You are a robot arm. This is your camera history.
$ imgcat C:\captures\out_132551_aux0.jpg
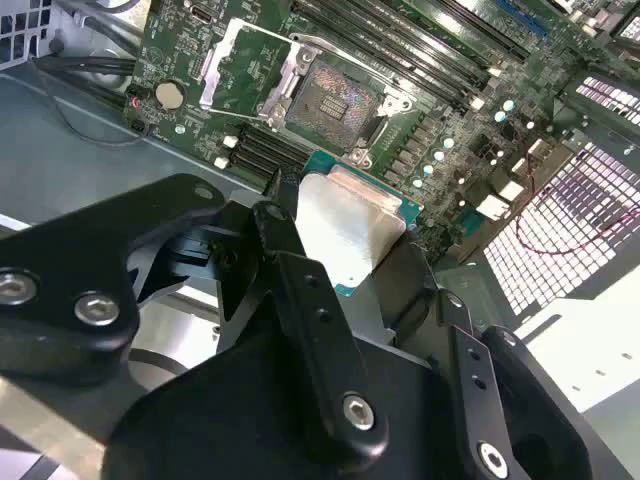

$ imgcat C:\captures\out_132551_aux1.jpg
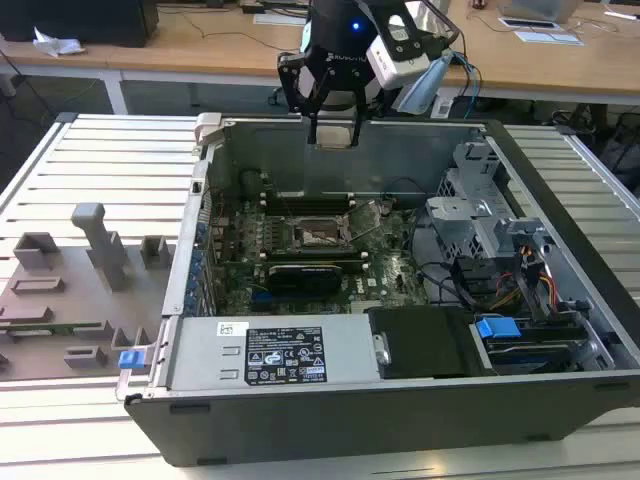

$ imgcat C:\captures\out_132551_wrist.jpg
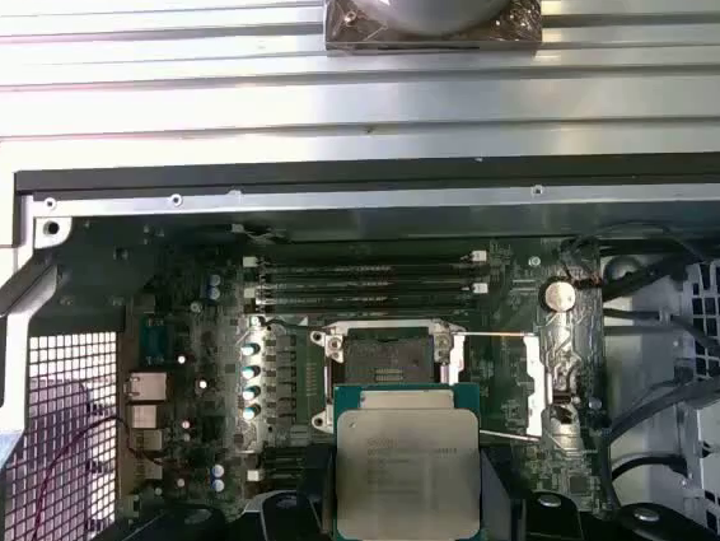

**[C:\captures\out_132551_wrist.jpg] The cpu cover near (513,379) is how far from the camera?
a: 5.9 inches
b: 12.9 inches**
b

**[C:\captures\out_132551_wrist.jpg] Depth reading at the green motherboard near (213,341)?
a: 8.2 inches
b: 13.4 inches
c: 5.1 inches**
b

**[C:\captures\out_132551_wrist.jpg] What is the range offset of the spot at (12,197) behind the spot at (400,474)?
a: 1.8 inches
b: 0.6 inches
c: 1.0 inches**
a

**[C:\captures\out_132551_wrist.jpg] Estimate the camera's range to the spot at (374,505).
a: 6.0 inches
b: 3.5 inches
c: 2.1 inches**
a

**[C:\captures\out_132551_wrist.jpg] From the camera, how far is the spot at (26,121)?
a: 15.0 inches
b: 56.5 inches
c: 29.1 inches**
a

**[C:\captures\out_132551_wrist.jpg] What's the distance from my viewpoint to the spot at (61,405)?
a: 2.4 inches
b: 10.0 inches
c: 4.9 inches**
b

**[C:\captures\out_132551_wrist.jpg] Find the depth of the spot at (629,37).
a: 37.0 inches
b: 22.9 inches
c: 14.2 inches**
c

